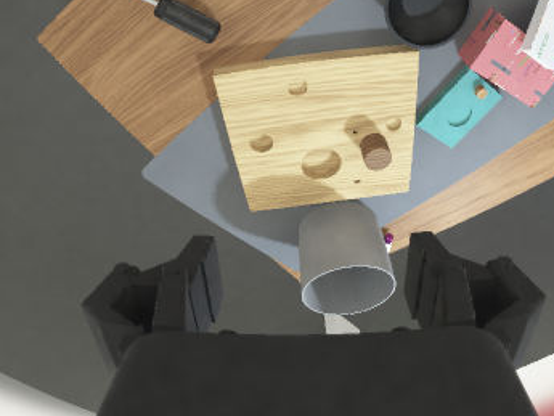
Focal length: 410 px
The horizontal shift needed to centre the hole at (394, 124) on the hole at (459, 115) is 80 millimeters.
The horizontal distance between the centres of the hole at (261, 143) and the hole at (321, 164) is 74 millimeters.
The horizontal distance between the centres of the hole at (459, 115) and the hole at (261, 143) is 225 millimeters.
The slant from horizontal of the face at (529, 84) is 0 deg.
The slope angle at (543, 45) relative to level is 22 deg.
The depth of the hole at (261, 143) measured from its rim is 11 millimeters.
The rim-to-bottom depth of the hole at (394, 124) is 6 millimeters.
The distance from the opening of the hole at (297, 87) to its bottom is 5 millimeters.
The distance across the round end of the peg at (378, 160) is 31 millimeters.
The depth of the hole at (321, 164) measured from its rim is 14 millimeters.
